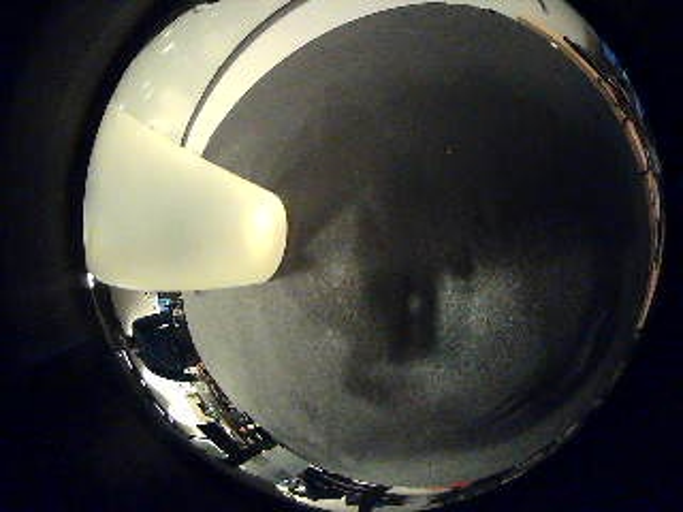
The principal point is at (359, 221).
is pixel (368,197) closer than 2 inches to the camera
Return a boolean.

False

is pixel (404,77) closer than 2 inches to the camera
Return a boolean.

False

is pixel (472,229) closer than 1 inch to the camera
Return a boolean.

False

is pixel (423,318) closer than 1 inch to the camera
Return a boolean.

False

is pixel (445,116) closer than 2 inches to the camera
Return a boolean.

False

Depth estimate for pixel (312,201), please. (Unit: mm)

About 115 millimetres.

